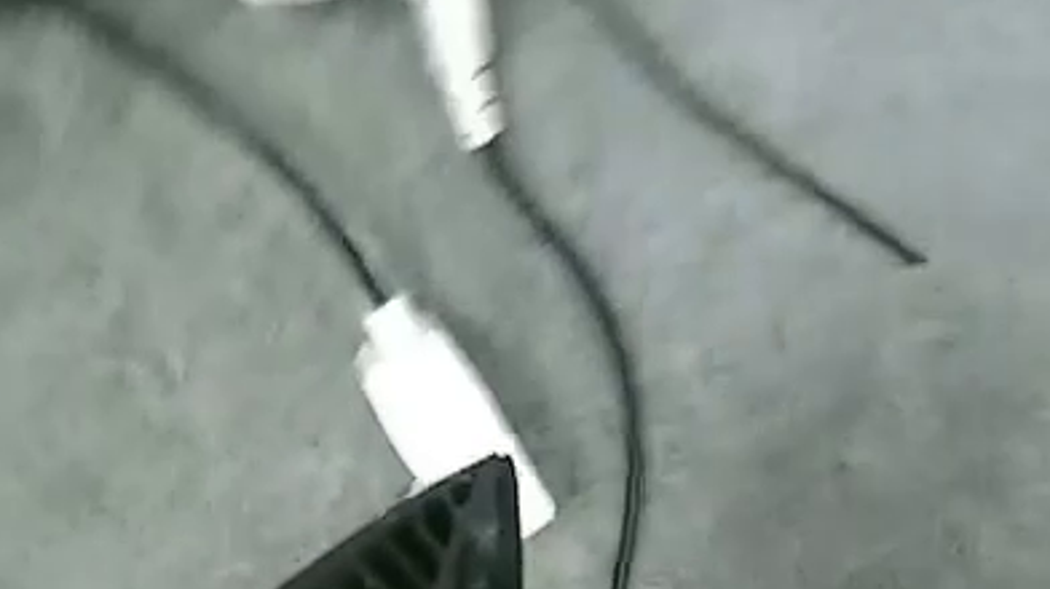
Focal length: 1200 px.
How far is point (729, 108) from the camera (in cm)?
29.1
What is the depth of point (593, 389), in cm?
28.6
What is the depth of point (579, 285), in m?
0.283
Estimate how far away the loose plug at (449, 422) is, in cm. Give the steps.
Physical span ≈ 2.4 cm
Endpoints: (398, 453), (493, 397)
Apparent span = √((493 - 398)² + (453 - 397)²) = 110 px
Depth = focal length · physical span / apparent span = 1200 · 2.4 / 110 = 26.2 cm
